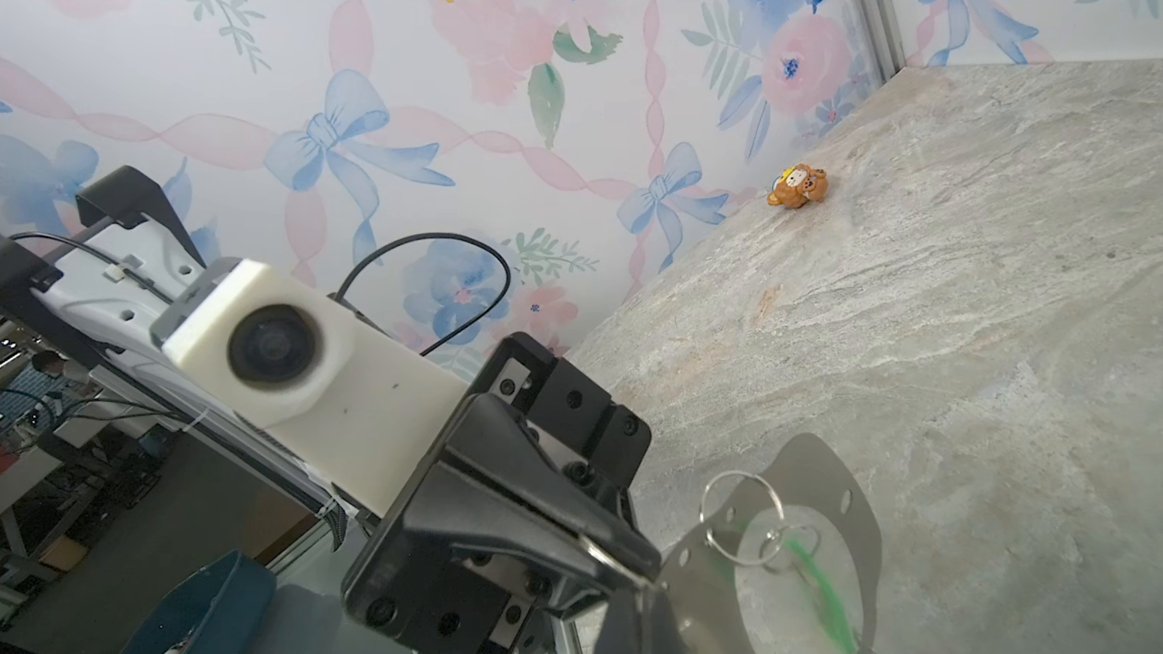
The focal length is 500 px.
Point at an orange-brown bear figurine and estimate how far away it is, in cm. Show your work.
Position in the image: (796, 184)
Opposite edges: (773, 186), (828, 186)
Apparent span = 828 - 773 = 55 px
Real span ≈ 6.4 cm
Distance = focal length · real span / apparent span = 500 · 6.4 / 55 = 58.2 cm
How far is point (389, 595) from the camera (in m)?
0.151
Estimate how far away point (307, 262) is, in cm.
61.1
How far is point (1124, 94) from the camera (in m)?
0.474
